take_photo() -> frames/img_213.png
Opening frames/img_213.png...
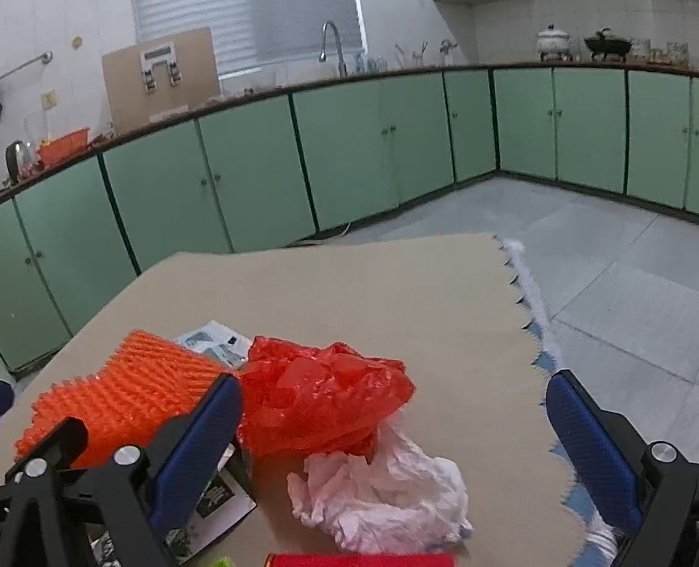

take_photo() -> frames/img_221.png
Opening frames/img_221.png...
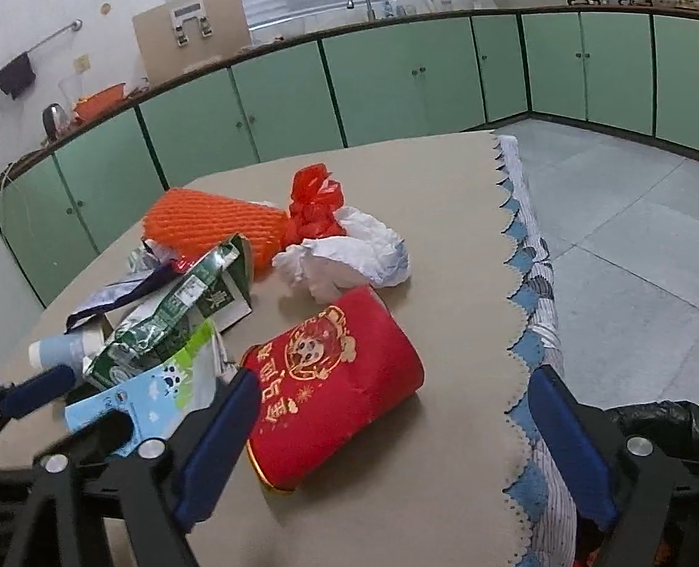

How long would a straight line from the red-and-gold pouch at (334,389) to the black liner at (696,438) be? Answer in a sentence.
Measured point to point, the red-and-gold pouch at (334,389) and the black liner at (696,438) are 0.39 m apart.
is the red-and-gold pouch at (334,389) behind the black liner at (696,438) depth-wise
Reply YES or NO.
NO.
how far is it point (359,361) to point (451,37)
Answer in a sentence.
The Euclidean distance from point (359,361) to point (451,37) measures 2.15 m.
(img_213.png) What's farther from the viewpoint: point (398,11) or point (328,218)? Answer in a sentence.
Between point (328,218) and point (398,11), the one that lies farther from the camera is point (398,11).
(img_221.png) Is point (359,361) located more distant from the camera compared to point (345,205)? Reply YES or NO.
NO.
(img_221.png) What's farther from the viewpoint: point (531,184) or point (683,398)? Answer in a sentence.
Comparing point (683,398) and point (531,184), the more distant object is point (531,184).
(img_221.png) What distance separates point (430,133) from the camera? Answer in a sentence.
Judging by eye, point (430,133) is 1.92 m from the camera.
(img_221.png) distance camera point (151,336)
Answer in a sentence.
The camera sees point (151,336) at a depth of 0.20 m.
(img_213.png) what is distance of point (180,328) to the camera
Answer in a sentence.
The distance from the camera to point (180,328) comes out to 0.39 m.
